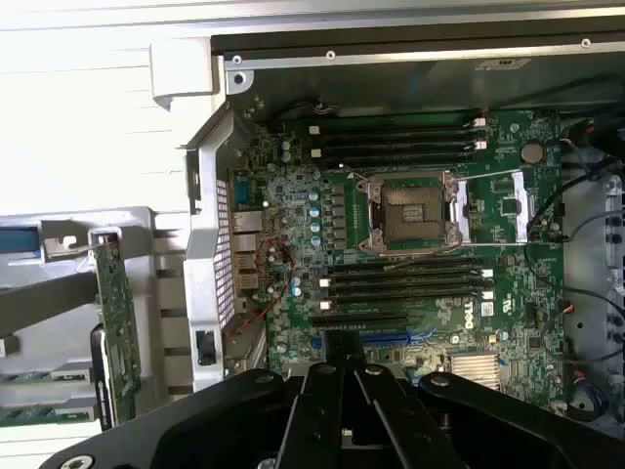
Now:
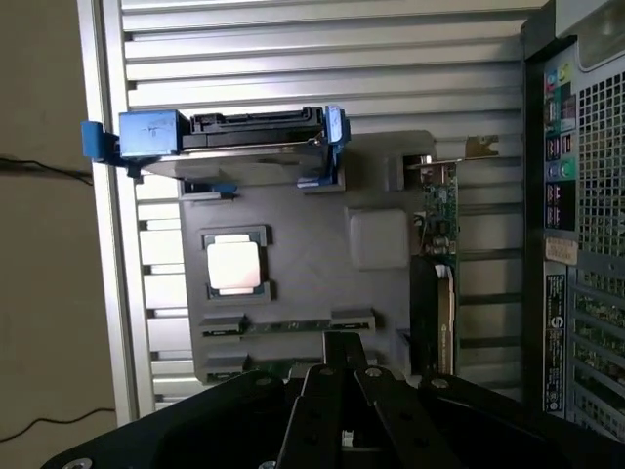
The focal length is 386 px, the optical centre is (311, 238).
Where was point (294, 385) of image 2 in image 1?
on the gripper
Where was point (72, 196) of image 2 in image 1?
out of view
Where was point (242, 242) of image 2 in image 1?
out of view
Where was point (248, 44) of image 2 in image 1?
out of view
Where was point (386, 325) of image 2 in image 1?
hidden
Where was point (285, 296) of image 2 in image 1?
[26, 350]
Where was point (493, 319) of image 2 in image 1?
hidden
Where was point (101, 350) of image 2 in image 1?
hidden
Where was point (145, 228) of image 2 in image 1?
out of view
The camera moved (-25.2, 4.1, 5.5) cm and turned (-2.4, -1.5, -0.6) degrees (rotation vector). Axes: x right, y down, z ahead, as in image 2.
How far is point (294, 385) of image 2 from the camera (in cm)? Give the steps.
Match in image 1: it moves with the camera, so can't triangulate
Depth by eye ~ 11.1 cm
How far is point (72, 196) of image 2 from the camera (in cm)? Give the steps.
Match in image 1: out of view, so can't triangulate
Depth by eye ~ 119.9 cm
